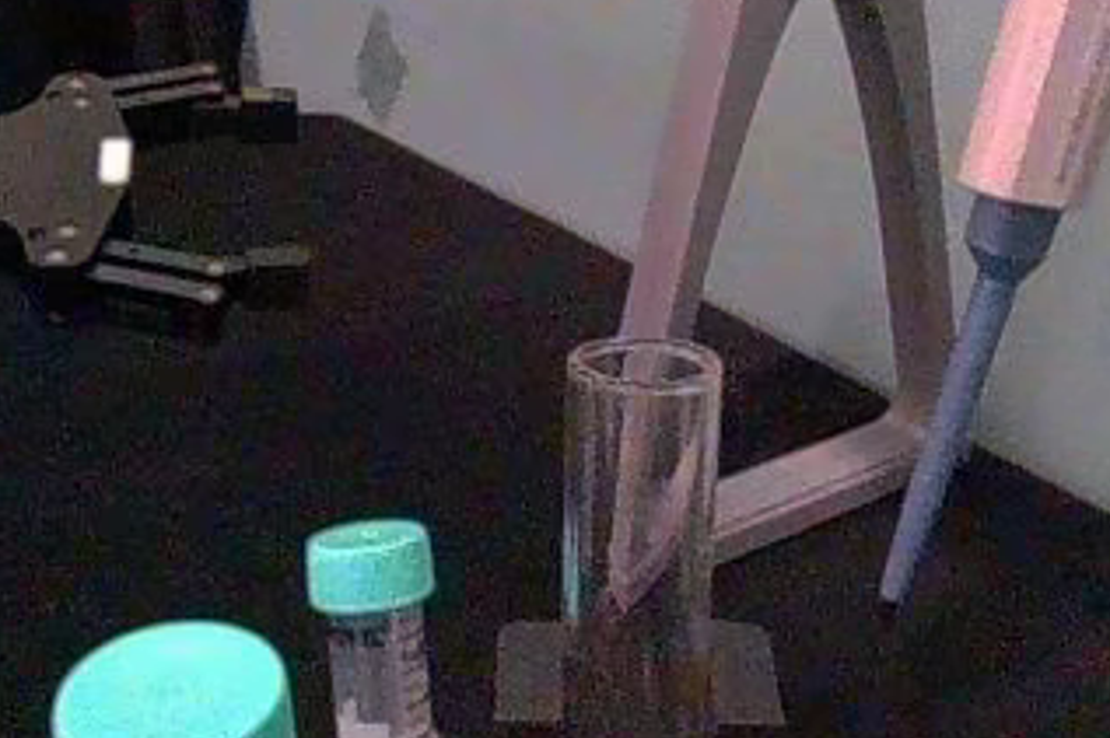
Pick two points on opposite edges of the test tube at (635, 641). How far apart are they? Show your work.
Physical size ≈ 1.5 cm
Edges: (569, 639), (709, 644)
Size in pixels = √((709 − 569)² + (644 − 639)²) = 140 px
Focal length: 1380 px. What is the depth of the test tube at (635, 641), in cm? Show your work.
Depth = focal length × physical size / size in pixels = 1380 × 1.5 / 140 = 14.8 cm
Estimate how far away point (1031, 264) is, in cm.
29.2
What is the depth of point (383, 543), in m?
0.236
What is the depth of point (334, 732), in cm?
37.1
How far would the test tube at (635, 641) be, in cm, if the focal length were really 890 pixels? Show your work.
Depth = focal length × physical size / size in pixels = 890 × 1.5 / 140 = 9.5 cm
